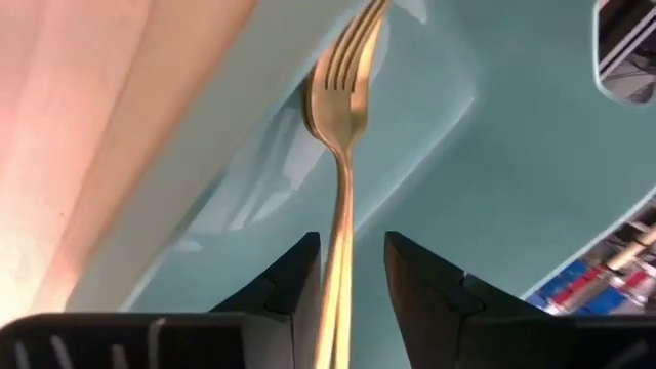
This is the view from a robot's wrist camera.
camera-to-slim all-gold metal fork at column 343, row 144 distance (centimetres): 11
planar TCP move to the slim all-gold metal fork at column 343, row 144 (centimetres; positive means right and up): (+0, +3)
